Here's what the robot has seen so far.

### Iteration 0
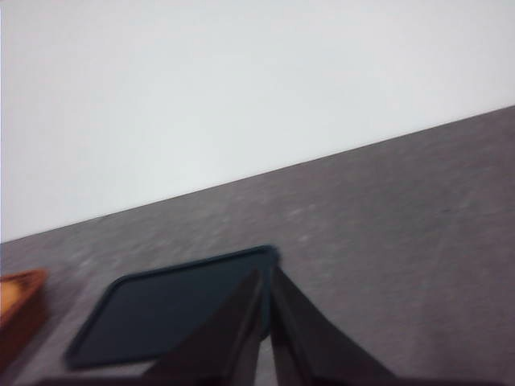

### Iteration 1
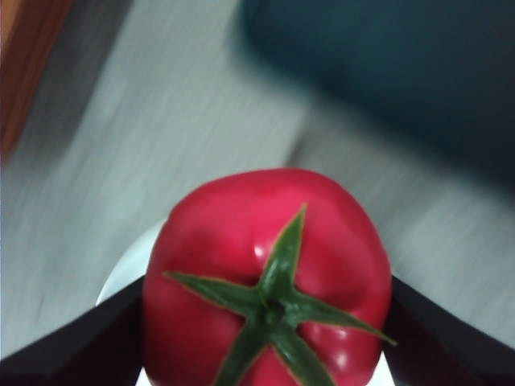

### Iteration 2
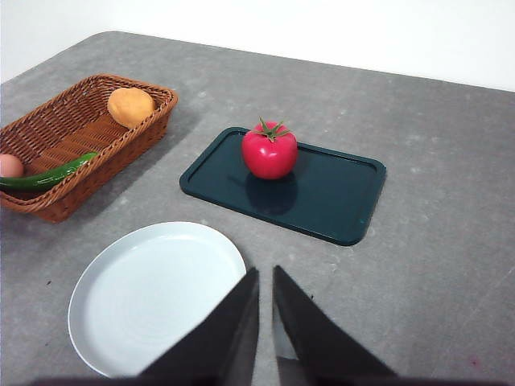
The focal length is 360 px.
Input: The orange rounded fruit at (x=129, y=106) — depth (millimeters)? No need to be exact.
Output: 560
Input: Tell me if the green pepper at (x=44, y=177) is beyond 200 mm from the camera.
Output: yes
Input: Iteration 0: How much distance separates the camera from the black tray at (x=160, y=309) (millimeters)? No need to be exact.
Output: 465
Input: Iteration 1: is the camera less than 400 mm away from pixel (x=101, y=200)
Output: yes
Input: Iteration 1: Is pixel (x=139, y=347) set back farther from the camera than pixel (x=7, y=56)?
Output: no
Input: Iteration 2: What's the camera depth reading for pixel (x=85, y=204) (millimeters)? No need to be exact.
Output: 505
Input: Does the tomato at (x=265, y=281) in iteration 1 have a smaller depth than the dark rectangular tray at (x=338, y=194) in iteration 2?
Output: yes
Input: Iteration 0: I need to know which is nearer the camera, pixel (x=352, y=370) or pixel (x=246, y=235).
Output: pixel (x=352, y=370)
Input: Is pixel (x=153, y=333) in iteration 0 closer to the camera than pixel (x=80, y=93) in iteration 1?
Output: no
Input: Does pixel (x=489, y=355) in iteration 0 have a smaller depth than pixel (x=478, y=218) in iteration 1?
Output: no
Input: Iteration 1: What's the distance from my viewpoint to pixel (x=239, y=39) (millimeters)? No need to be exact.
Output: 196
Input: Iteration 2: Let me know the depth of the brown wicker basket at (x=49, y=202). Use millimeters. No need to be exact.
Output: 427
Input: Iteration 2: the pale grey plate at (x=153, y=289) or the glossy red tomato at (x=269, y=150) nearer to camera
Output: pale grey plate
